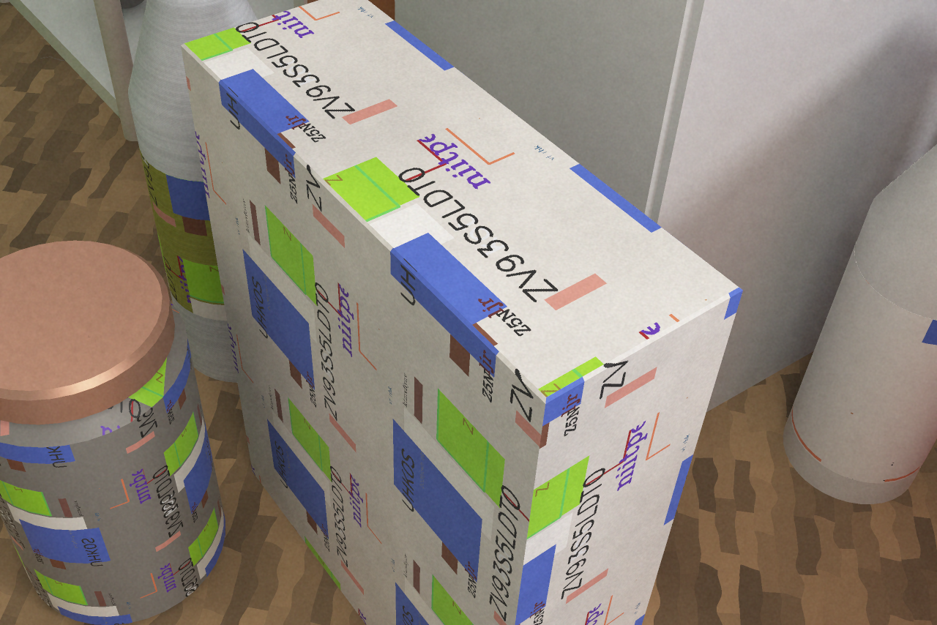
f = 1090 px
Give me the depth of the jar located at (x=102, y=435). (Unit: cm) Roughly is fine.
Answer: 33 cm.
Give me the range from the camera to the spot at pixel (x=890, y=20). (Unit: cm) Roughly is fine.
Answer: 37 cm.
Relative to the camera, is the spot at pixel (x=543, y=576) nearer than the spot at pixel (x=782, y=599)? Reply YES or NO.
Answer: YES.
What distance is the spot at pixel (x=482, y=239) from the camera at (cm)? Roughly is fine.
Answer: 26 cm.
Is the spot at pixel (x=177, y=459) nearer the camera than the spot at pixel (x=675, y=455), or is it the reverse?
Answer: The spot at pixel (x=675, y=455).
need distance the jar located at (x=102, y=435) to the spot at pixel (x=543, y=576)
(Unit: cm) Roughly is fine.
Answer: 14 cm.
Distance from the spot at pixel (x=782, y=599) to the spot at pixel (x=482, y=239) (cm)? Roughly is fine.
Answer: 24 cm.
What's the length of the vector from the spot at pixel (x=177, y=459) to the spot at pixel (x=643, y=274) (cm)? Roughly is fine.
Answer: 19 cm.
